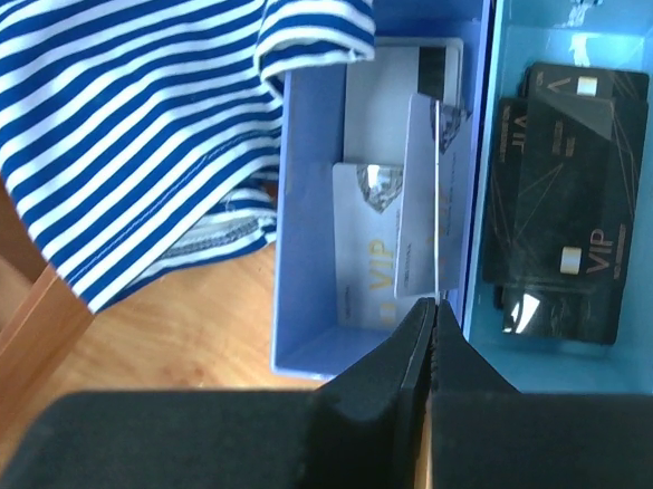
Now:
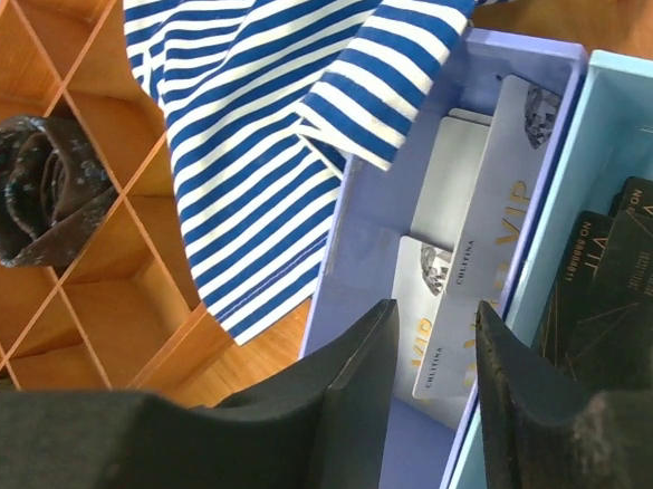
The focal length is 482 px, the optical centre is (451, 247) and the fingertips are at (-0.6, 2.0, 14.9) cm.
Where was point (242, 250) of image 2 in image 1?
[94, 198]
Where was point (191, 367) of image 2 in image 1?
[39, 363]
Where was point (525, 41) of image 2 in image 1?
out of view
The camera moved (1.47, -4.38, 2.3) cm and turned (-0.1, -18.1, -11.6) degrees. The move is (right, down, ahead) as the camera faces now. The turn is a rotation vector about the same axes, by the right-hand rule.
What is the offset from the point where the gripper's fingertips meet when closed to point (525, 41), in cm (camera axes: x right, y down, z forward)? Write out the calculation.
Match in image 1: out of view, so can't triangulate
Depth by eye: about 14.2 cm
Right of the camera = (x - centre x) * depth / focal length = (525 - 451) * 14.2 / 482 = 2.2 cm
Down from the camera = (y - centre y) * depth / focal length = (41 - 247) * 14.2 / 482 = -6.1 cm
Offset = (right, down, depth) - fingertips = (2.2, -6.1, 14.2) - (-0.6, 2.0, 14.9) = (2.8, -8.1, -0.7) cm
Between the fingers? no
